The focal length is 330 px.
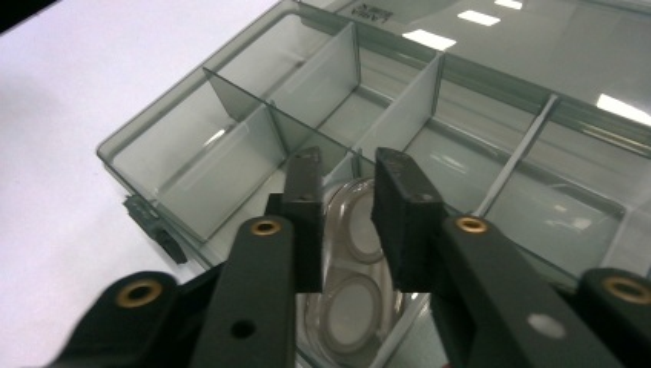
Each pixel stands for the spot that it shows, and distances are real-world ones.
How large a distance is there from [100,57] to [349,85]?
0.211 meters

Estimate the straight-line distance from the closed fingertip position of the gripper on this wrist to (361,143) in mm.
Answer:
29

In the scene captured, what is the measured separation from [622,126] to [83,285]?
9.33 inches

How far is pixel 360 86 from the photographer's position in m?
0.200

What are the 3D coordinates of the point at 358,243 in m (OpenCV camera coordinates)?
(0.011, 0.018, 0.104)

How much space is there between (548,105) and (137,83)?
251 millimetres

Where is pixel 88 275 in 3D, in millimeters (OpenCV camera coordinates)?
(-117, 45, 164)

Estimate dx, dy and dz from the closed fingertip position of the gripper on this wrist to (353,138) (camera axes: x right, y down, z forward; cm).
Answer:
(0.7, -3.3, 6.8)

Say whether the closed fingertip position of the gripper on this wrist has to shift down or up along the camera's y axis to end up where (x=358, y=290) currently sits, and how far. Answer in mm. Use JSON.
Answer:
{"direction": "down", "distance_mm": 25}

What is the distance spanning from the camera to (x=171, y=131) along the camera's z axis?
169 millimetres

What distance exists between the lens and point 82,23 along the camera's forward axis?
0.296 m

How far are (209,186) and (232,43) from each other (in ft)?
0.266

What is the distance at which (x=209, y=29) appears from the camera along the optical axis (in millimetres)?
260

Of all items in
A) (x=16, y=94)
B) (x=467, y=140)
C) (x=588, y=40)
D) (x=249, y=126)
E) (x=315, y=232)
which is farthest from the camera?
(x=16, y=94)

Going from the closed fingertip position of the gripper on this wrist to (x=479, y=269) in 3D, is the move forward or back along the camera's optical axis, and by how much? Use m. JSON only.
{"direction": "back", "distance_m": 0.055}

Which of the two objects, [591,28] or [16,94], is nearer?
[591,28]

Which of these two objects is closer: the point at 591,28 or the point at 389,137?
the point at 389,137

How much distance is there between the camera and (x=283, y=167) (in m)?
0.178

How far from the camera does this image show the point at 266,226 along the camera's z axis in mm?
70

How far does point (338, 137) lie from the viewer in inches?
7.21

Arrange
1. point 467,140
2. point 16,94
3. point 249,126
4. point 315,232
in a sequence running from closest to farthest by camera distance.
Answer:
point 315,232 → point 249,126 → point 467,140 → point 16,94

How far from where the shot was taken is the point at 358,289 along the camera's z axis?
0.106 meters

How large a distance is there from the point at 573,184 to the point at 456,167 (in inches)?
1.97

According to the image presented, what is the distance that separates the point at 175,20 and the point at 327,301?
0.272m

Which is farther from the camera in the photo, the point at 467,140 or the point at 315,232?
the point at 467,140

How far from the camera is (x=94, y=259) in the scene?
0.168 m

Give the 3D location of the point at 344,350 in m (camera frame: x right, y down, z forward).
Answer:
(0.006, 0.052, 0.104)
